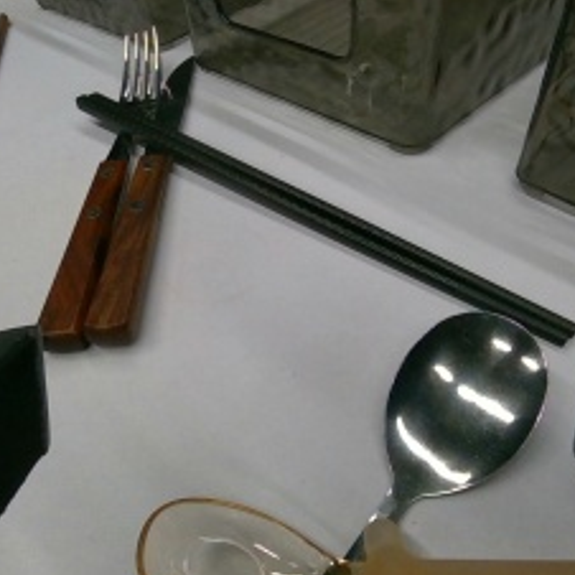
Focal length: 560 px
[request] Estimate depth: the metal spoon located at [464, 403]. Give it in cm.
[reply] 14.1 cm
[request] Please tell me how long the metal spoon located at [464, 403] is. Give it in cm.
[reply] 5.8 cm
